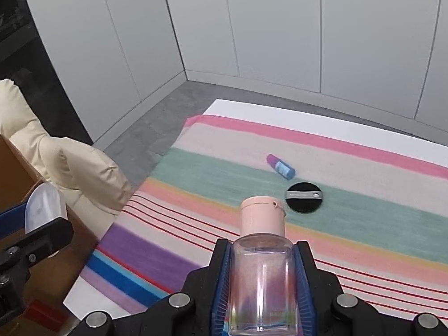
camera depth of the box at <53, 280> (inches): 12.4
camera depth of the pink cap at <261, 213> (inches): 4.6
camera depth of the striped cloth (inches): 14.4
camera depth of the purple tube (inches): 18.0
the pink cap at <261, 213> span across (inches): 0.8
